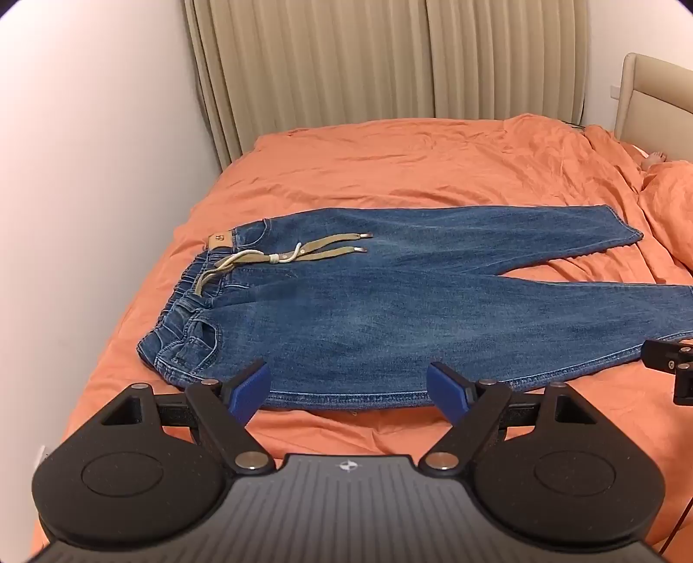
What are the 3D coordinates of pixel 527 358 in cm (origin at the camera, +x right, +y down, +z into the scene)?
(22.2, 8.6, 35.6)

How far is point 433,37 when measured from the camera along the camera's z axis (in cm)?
144.0

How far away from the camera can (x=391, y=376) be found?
371 millimetres

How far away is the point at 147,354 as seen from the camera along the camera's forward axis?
392 mm

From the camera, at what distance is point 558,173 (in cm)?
84.4

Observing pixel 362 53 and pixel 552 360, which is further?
pixel 362 53

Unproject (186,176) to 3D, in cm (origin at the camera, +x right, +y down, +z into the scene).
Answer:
(-84.4, -58.7, 145.9)

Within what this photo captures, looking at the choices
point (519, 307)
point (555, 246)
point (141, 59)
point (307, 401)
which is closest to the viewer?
point (307, 401)

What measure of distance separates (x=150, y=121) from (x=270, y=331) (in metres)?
1.328

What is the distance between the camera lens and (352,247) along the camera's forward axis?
59.1 cm

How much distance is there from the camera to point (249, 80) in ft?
5.013

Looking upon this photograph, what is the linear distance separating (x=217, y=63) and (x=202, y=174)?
0.698 metres

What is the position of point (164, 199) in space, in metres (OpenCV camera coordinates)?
(-0.840, -0.407, 1.262)

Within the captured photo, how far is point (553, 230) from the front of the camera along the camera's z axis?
59.7cm

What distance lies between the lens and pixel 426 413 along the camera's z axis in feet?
1.112

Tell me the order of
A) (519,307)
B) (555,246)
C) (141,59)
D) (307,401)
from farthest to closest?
(141,59)
(555,246)
(519,307)
(307,401)

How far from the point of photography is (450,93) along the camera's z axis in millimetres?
1690

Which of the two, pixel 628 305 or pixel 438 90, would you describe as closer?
pixel 628 305

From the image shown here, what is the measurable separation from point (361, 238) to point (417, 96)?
60.59 inches

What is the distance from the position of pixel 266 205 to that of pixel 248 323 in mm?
368

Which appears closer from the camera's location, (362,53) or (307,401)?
(307,401)

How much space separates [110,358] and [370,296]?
0.434 meters

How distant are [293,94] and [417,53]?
0.772 meters
